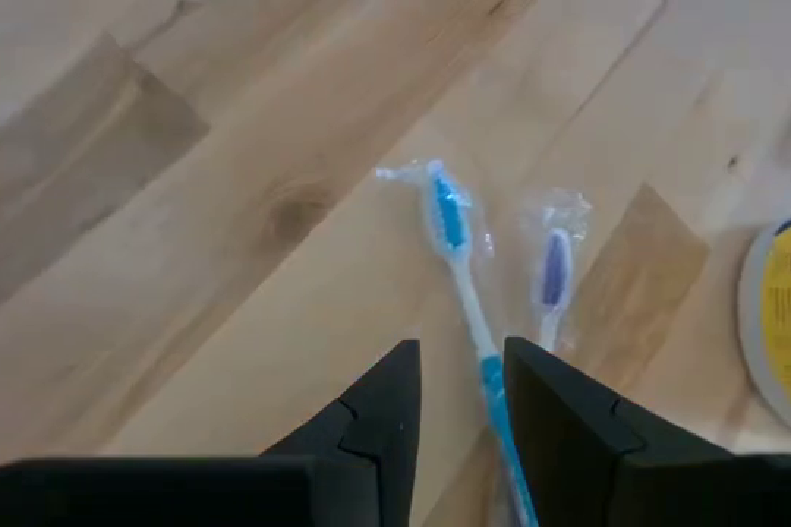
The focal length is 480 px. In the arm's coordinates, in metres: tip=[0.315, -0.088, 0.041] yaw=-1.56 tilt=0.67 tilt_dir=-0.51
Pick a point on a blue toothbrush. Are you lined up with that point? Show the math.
Blue toothbrush: pixel (444, 198)
Where the gripper would land if it went straight down: (399, 357)
Error right in the image ~ 0.014 m
Error up in the image ~ 0.054 m
Image right, in the arm's axes = (cos(yaw), sin(yaw)) = (cos(-1.56), sin(-1.56)) = (0.011, -1.000)
Image up, in the arm's axes = (-sin(yaw), cos(yaw)) = (1.000, 0.011)
Move = error right * image right + error up * image up = 0.014 * (0.011, -1.000) + 0.054 * (1.000, 0.011) = (0.054, -0.013) m
Target = tip + move = (0.315, -0.088) + (0.054, -0.013) = (0.369, -0.101) m
Length of the move = sqrt(0.054**2 + (-0.013)**2) = 0.056 m
Lined up (within 0.02 m)? 0.056 >= 0.02, so no
